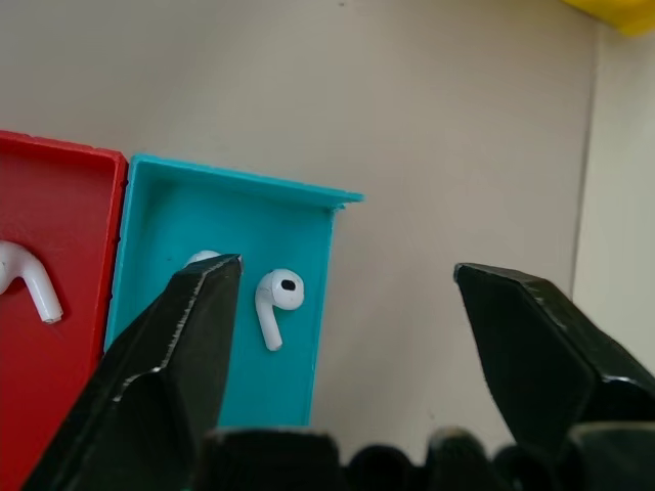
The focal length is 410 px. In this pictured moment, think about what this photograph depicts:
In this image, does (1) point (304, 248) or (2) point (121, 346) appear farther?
(1) point (304, 248)

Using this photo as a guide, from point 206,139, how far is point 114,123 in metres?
0.029

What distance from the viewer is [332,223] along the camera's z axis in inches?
5.75

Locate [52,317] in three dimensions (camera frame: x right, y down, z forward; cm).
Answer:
(-8.3, 2.2, 12.2)

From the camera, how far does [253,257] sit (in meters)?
0.141

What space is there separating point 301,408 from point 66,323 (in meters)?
0.084

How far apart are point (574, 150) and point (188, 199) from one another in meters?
0.185

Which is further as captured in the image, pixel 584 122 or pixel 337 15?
pixel 584 122

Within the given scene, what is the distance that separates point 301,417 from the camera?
149mm

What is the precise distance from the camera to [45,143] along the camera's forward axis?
0.108 m

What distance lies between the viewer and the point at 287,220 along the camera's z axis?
0.468 feet

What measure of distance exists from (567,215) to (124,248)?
197mm

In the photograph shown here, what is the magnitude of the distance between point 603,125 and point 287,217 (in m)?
0.176

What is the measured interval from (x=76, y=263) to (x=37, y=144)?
38mm

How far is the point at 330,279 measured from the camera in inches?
5.99

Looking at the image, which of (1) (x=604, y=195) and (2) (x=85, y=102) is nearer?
(2) (x=85, y=102)

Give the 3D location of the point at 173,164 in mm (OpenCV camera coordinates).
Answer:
(-40, -21, 105)

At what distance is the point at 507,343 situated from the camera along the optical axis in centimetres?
8.0

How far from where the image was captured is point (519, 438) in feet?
0.247

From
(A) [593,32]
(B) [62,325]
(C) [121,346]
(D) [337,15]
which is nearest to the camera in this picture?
(C) [121,346]

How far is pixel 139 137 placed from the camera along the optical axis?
132 millimetres

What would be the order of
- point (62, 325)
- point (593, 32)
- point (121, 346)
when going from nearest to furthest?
1. point (121, 346)
2. point (62, 325)
3. point (593, 32)

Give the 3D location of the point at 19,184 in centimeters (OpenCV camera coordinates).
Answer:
(-9.1, -1.8, 11.8)
